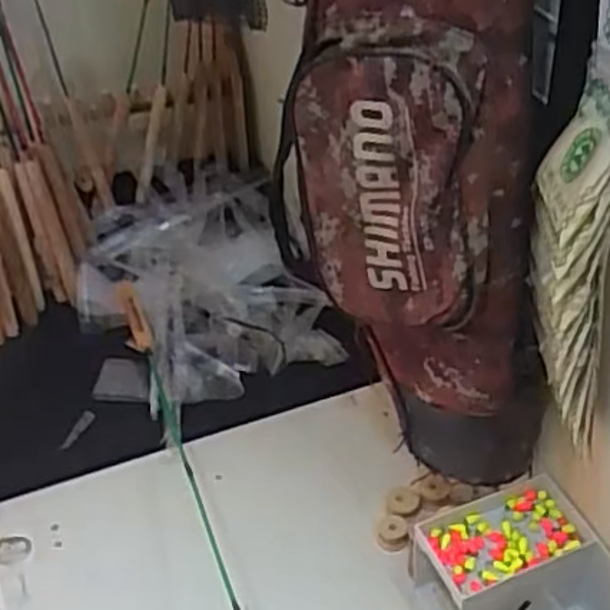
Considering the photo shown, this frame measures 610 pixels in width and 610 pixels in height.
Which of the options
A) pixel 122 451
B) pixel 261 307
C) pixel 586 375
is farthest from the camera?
pixel 261 307

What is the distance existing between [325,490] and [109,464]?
235 mm

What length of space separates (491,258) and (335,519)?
14.73 inches

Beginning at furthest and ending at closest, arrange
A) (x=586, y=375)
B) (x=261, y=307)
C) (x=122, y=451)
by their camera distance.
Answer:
(x=261, y=307) → (x=122, y=451) → (x=586, y=375)

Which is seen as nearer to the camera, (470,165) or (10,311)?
(470,165)

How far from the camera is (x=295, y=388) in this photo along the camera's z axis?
3.322ft

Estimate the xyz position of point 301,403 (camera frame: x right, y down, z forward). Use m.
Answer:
(-0.003, 0.117, 1.011)

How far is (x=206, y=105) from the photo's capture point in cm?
135.5

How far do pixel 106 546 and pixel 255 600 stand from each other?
0.527ft

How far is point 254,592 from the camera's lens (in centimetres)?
83.8

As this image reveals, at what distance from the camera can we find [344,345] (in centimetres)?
103.7

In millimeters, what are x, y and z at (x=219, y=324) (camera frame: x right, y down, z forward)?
(-99, 26, 1055)

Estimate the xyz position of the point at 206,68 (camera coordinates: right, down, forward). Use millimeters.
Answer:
(-132, -333, 1302)

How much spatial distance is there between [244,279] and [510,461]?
0.481m

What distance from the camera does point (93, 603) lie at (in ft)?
2.699

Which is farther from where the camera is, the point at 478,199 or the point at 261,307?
the point at 261,307

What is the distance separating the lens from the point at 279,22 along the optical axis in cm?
117.5

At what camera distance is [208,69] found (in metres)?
1.304

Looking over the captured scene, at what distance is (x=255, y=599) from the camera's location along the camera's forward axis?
83.2cm

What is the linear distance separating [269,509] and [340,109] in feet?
1.494

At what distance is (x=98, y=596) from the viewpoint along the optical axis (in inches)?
32.57

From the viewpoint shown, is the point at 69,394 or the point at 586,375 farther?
the point at 69,394

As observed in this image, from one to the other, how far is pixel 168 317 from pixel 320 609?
17.53 inches
